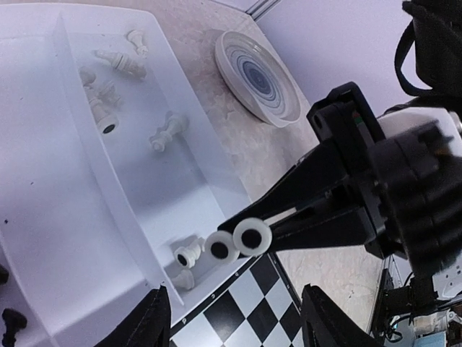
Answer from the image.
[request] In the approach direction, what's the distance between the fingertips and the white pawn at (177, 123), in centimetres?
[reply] About 16.4 centimetres, forward only.
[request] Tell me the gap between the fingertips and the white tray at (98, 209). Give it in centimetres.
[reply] Around 11.7 centimetres, I'd say.
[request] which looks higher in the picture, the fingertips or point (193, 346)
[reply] In the picture, the fingertips appear higher than point (193, 346).
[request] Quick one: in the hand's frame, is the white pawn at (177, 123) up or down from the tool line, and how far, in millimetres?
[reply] Move 28 millimetres up.
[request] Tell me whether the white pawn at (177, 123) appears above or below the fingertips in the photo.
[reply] In the photo, the white pawn at (177, 123) is above the fingertips.
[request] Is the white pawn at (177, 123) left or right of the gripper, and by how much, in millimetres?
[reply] Estimate: 51 millimetres left.
